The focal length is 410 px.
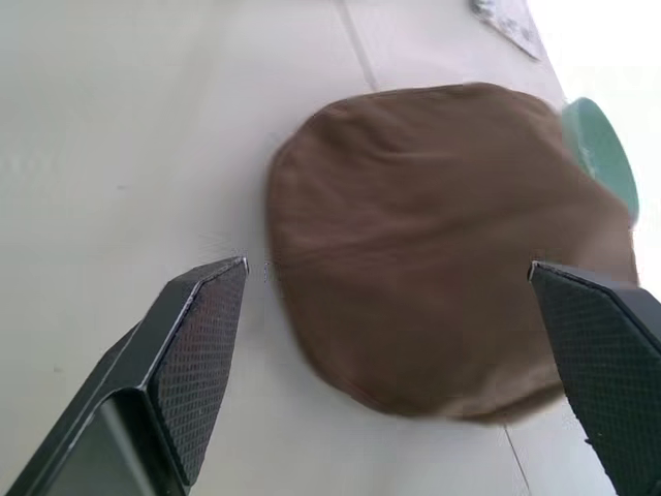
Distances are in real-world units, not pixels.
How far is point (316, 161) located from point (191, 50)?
9.6cm

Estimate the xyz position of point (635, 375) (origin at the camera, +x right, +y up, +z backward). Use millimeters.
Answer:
(50, -21, -65)

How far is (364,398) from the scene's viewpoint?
18.9cm

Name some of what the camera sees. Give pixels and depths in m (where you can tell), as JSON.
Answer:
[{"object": "cap", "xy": [433, 249], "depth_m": 0.209}, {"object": "teal bowl", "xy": [599, 150]}]

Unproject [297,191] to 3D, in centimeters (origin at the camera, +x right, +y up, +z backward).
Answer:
(-1.5, 3.0, -21.8)

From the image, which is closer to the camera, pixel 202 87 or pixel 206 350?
pixel 206 350

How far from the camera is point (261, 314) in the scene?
204mm

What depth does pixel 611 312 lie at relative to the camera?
0.229 ft

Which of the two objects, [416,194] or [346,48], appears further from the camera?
[346,48]

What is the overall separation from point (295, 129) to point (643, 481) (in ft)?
0.813

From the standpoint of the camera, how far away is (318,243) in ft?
0.673

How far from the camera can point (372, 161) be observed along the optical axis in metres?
0.236

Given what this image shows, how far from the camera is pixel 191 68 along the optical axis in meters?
0.226

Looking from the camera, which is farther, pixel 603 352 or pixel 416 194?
pixel 416 194

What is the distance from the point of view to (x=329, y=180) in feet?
0.746

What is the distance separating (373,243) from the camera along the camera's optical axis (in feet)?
0.688

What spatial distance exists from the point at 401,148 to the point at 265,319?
0.126 metres

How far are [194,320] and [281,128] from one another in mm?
214
